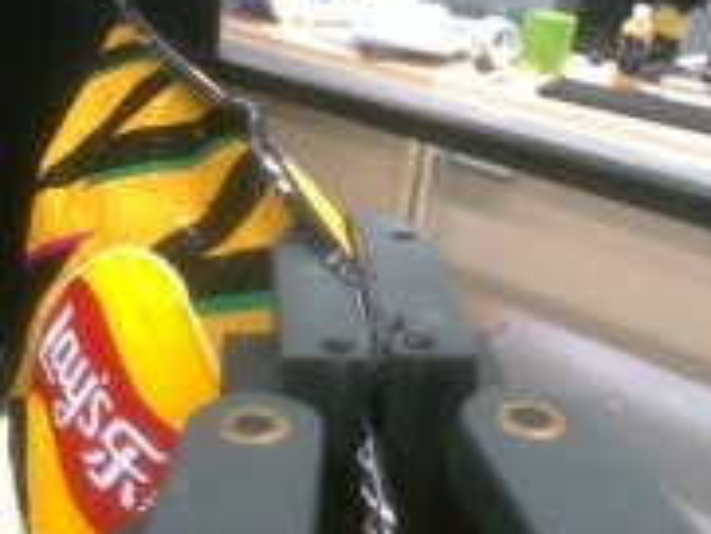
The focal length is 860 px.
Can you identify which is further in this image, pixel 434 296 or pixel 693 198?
pixel 693 198

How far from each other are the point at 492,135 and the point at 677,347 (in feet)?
2.21

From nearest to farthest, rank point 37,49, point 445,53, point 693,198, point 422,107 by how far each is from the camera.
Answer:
point 693,198 → point 422,107 → point 37,49 → point 445,53

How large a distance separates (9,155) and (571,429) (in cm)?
149.1

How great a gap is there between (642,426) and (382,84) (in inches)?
44.57

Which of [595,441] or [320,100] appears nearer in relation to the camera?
[595,441]

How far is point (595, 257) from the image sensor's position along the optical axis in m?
1.59

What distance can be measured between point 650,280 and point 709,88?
49.0 centimetres

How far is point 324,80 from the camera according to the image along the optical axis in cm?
126.3

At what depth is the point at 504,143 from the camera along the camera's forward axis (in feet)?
3.64

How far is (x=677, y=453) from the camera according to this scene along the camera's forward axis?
194.8cm

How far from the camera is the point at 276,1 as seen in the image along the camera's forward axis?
1930mm

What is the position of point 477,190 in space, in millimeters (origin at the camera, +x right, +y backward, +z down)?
(230, -1679, -150)

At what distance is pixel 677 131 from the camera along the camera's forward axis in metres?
1.47

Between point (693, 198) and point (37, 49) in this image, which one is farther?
point (37, 49)

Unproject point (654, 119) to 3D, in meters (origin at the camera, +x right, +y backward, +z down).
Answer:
(0.507, -1.514, -0.255)

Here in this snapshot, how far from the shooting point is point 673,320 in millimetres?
1561

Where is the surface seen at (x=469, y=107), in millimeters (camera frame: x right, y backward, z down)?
(157, -1216, -225)

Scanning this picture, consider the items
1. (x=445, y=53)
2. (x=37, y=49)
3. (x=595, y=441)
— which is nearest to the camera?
(x=595, y=441)

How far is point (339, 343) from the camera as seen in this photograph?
0.09m

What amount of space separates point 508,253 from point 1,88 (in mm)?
976

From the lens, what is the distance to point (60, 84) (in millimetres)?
1428
